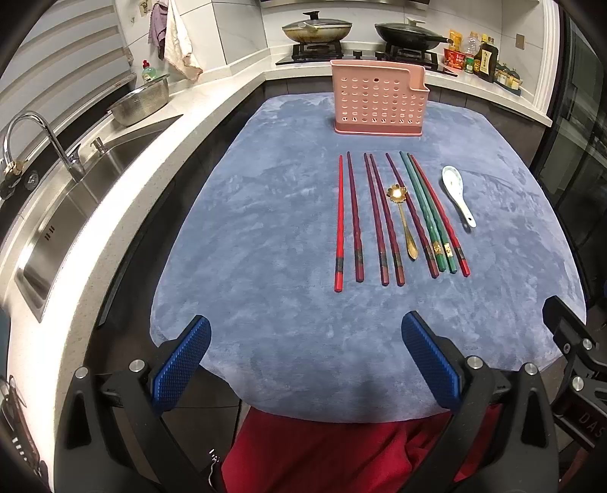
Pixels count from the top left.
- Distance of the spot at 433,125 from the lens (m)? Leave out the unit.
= 0.432
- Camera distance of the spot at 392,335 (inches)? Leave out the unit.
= 8.3
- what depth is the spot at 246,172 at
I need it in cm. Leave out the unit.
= 38.3
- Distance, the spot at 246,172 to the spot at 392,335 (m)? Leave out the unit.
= 0.336
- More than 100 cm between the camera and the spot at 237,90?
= no
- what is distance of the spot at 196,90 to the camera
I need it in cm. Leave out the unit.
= 65.9
